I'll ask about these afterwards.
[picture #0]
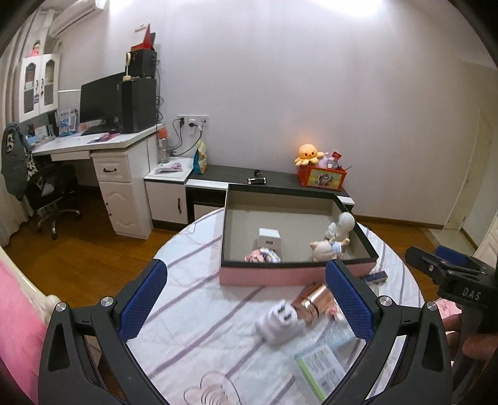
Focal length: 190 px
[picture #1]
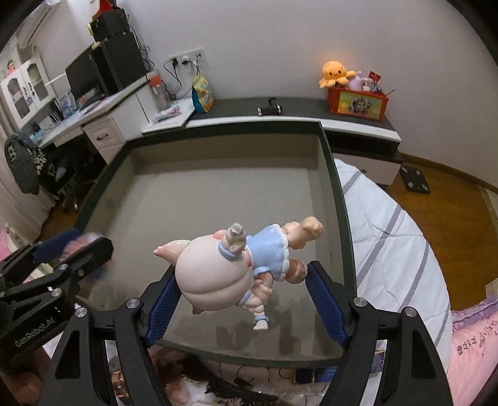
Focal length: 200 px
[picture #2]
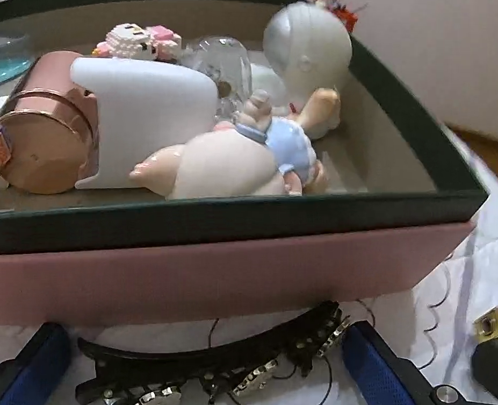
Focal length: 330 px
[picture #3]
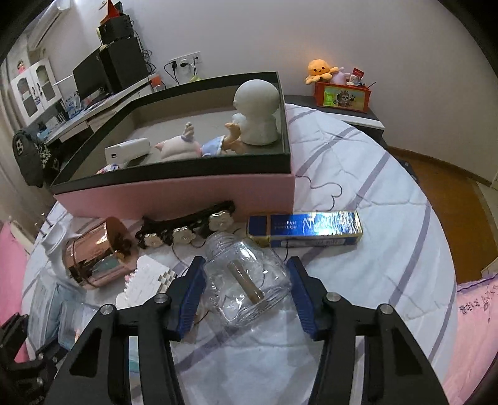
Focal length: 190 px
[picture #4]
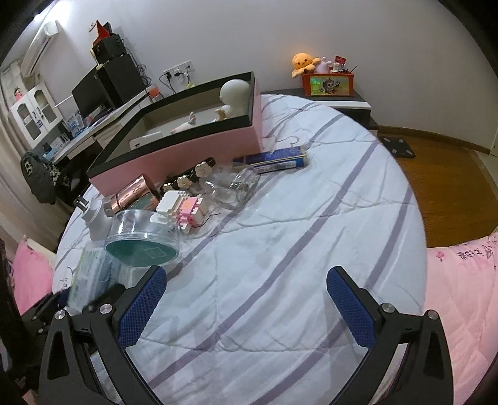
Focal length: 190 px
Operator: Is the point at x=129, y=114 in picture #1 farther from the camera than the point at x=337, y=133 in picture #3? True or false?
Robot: True
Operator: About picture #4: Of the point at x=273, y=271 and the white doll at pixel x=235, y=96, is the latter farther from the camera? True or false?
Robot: True
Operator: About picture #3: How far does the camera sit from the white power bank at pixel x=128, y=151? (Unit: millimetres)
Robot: Around 193 mm
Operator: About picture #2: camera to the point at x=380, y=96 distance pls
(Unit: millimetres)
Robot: Around 143 mm
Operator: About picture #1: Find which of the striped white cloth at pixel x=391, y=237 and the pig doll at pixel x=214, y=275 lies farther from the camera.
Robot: The striped white cloth
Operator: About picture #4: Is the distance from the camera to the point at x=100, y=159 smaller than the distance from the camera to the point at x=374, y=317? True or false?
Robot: False
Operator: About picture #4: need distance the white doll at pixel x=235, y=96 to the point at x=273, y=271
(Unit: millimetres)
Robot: Around 229 mm
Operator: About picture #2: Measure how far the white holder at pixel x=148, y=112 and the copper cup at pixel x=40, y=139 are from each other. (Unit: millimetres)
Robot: Around 44 mm
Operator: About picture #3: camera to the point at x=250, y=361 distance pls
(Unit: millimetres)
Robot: Around 85 mm
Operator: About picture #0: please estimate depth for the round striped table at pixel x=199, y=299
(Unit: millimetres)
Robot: Around 255 mm
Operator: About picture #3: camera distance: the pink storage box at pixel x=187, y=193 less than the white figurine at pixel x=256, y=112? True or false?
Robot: True
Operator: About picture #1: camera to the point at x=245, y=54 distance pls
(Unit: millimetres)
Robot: Around 923 mm
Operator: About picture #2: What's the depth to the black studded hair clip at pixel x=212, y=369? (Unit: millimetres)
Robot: Around 91 mm
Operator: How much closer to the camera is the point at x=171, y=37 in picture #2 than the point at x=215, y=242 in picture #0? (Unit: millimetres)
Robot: 162 mm
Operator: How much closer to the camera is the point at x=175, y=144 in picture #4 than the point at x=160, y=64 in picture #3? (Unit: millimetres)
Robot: 792 mm
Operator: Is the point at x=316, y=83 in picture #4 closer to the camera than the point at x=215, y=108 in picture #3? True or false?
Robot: False
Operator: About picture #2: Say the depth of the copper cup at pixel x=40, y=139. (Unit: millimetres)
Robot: Around 106 mm
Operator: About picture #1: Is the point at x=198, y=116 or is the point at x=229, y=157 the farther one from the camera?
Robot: The point at x=198, y=116
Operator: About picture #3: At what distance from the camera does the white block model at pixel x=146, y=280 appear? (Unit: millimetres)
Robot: Around 102 mm
